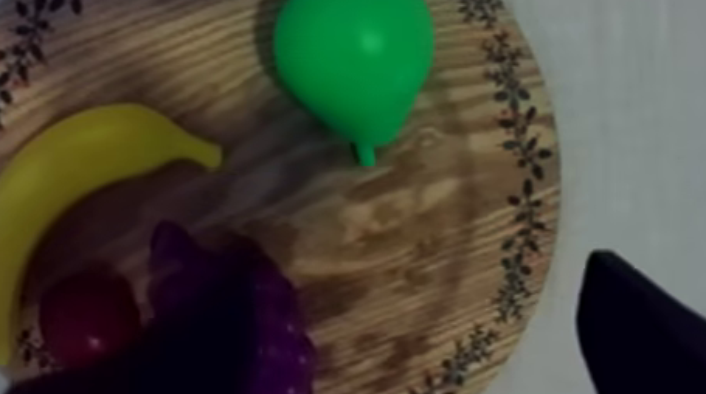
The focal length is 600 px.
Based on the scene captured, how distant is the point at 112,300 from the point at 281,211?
3.78 inches

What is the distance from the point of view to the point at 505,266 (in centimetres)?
33.5

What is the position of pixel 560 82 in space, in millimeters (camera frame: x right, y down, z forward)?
(120, -66, 331)

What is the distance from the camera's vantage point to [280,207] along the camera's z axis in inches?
11.90

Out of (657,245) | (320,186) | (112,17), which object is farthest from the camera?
(657,245)

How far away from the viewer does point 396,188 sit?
0.315m

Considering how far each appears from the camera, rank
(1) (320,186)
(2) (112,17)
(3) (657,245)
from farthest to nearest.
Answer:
(3) (657,245) → (1) (320,186) → (2) (112,17)

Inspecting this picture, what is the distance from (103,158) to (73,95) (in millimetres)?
43

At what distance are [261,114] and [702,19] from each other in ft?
0.988

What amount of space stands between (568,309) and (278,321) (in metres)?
0.193

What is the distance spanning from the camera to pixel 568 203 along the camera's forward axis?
346mm

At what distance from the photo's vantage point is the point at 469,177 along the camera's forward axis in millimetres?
321

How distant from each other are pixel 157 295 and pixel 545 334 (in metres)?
0.232

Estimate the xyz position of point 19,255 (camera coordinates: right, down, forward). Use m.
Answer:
(-0.150, 0.027, 0.238)

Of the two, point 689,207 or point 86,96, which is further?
point 689,207

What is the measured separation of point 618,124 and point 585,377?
0.170 m

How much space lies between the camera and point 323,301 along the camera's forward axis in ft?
1.042

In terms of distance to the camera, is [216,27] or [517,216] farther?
[517,216]

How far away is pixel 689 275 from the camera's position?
1.244 feet

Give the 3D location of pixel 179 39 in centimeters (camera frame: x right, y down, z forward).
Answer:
(-8.4, -7.4, 27.3)

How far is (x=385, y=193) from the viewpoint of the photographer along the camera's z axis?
314mm

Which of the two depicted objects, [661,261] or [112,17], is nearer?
[112,17]

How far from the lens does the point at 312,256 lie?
312 millimetres
